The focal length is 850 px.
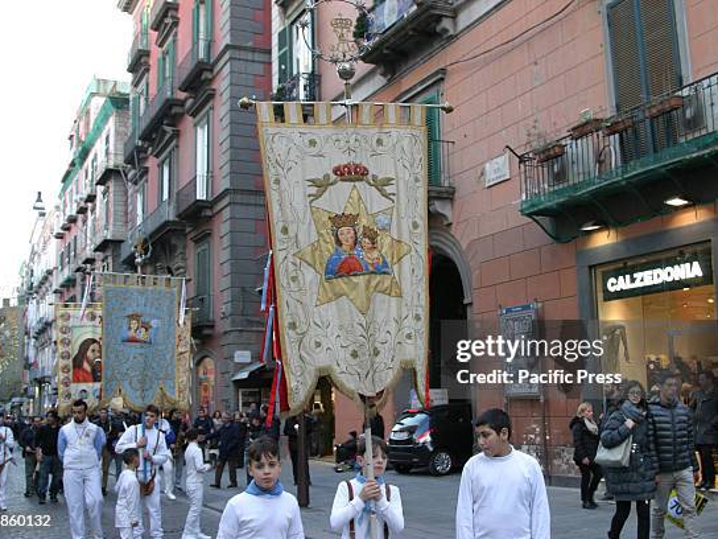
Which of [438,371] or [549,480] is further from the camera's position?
[438,371]

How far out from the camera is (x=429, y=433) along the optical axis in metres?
18.0

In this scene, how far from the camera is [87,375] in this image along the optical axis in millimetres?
20306

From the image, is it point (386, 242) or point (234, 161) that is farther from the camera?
point (234, 161)

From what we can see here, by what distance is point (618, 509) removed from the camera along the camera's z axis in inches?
331

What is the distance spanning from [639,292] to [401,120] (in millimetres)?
7860

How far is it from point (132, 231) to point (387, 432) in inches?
876

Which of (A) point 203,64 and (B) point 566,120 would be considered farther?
(A) point 203,64

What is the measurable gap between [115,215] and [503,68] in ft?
111

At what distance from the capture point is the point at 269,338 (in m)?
12.8

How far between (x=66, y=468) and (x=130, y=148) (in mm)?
31735

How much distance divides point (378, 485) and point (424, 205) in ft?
9.18

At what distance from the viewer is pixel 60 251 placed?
230 feet

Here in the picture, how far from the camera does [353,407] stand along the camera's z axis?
73.1ft

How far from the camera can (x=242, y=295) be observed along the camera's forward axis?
27.9m

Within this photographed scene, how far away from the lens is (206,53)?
100 feet

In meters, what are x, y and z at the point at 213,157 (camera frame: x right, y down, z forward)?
(-5.16, -3.95, 30.09)

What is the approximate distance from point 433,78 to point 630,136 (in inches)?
257

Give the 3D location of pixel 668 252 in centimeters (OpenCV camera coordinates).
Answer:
(489, -26, 1335)

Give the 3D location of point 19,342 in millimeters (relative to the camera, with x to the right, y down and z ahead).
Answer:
(-10605, 2286, 26586)

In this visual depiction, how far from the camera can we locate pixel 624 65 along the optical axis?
14.1 meters

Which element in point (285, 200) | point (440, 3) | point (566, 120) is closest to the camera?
point (285, 200)

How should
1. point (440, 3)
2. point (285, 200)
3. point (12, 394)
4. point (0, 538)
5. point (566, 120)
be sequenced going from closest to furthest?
point (285, 200), point (0, 538), point (566, 120), point (440, 3), point (12, 394)
